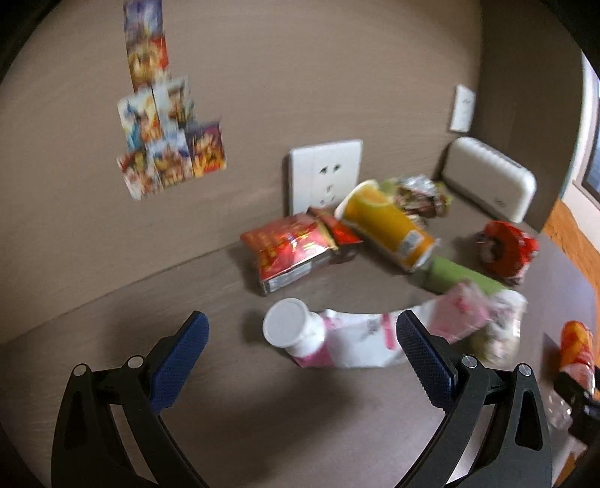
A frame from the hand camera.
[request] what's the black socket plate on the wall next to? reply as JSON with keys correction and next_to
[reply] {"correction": "the socket plate is white, not black", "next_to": "a red packet and a yellow container"}
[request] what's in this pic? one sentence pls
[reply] A gripper with blue-padded fingers is over a grey surface cluttered with snack packets, a yellow container and a pink-and-white pouch with a white cap.
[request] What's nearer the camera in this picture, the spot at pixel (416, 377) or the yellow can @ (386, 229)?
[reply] The spot at pixel (416, 377)
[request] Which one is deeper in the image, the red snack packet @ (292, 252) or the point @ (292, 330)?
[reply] The red snack packet
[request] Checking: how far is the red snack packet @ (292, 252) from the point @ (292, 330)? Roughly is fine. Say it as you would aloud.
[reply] Seven centimetres
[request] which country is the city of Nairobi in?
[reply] Nairobi is in Kenya.
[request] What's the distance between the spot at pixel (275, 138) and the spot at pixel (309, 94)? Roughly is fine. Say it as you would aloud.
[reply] Five centimetres
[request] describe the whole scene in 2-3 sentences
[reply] Colourful packets and containers are spread across a grey surface next to a plain wall. The wall has a white socket plate and a cluster of small colourful pictures on it, and a white rounded device sits near the corner. Two gripper fingers with blue pads reach in from the bottom.
